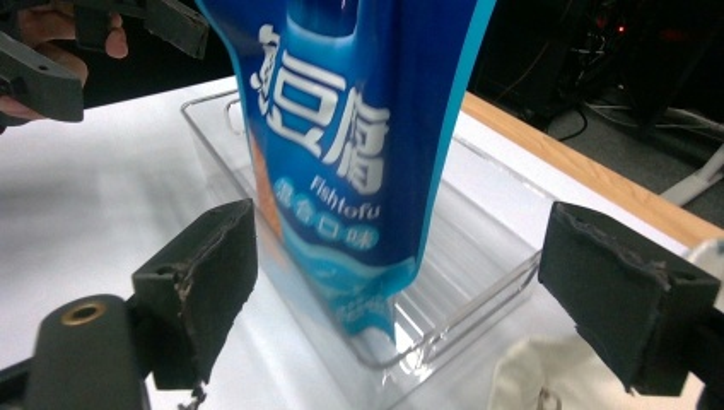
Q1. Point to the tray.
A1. x=478, y=257

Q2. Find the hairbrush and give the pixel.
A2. I can't see the hairbrush here.

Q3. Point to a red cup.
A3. There isn't a red cup in this view.

